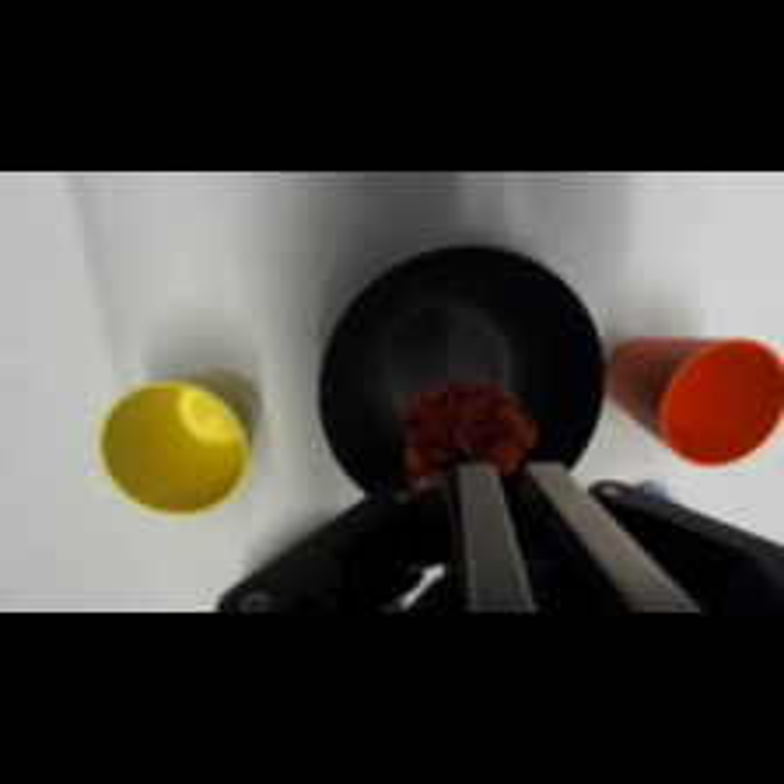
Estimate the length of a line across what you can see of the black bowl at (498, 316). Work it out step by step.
True span ≈ 16.7 cm
Edges: (325, 380), (599, 347)
Apparent span = √((599 - 325)² + (380 - 347)²) = 276 px
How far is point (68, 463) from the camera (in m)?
0.309
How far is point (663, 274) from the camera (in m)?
0.308
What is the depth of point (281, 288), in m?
0.290
